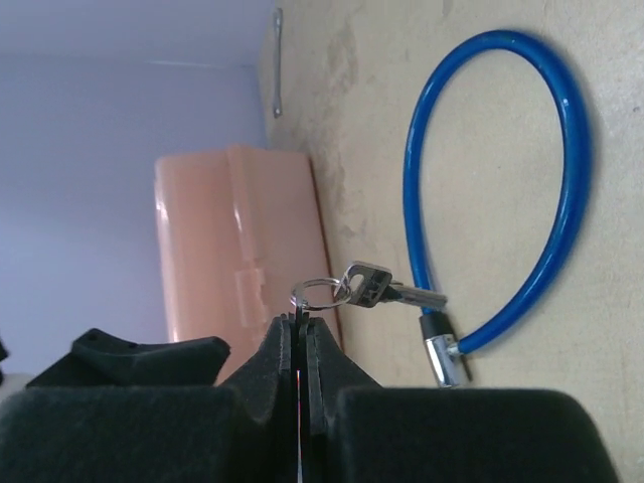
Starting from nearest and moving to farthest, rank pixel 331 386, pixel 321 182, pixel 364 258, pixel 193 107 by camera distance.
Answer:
pixel 331 386, pixel 364 258, pixel 321 182, pixel 193 107

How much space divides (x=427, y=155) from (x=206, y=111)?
613 millimetres

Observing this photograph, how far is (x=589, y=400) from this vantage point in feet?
0.825

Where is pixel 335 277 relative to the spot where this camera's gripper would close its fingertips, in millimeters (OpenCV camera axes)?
(25, 19, 436)

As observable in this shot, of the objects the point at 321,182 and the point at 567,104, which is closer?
the point at 567,104

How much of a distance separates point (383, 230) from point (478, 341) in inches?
6.68

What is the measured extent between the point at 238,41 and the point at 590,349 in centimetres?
80.2

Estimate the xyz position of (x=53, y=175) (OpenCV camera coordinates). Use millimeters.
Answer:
(-466, -114, 739)

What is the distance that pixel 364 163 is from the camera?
1.583 ft

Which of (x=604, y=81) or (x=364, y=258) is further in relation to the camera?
(x=364, y=258)

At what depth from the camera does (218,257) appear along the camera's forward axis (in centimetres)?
53.8

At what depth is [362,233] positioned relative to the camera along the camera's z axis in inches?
19.69

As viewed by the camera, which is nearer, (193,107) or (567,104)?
(567,104)

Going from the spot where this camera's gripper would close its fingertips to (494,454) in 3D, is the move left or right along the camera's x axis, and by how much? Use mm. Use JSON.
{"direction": "right", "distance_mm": 20}

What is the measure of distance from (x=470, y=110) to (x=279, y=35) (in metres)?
0.500

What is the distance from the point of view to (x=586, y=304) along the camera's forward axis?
24.9 centimetres

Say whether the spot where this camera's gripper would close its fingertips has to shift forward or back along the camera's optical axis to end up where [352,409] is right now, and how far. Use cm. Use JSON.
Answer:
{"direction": "back", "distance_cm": 11.3}

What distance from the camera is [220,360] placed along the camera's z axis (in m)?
0.258

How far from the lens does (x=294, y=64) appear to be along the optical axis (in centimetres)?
67.1

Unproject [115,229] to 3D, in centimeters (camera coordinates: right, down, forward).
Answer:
(-36.2, -2.0, 75.2)

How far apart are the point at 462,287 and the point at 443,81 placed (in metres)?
0.160

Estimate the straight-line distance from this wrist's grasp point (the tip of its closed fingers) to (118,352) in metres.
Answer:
0.187

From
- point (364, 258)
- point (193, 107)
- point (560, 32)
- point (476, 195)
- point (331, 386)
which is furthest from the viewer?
point (193, 107)

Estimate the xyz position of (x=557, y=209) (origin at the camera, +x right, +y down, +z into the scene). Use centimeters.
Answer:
(13.3, -1.8, 25.0)

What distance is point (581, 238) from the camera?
24.8 cm

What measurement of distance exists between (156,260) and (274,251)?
12.20 inches

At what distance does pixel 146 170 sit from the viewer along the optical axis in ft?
2.610
